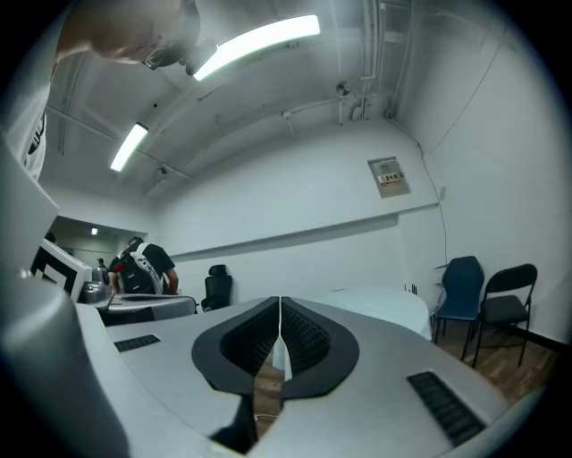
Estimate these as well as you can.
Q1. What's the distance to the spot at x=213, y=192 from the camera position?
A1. around 2.05m

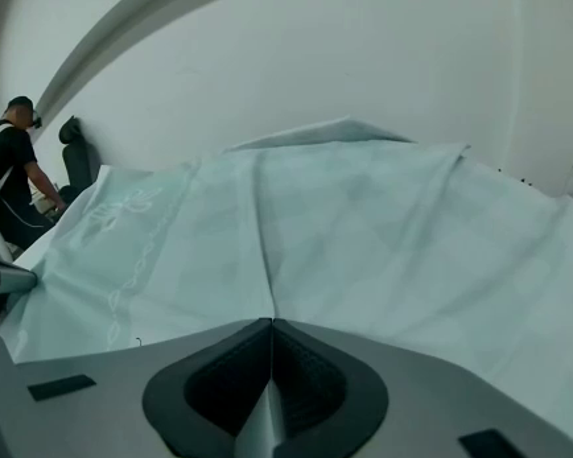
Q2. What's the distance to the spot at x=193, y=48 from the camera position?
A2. around 0.60m

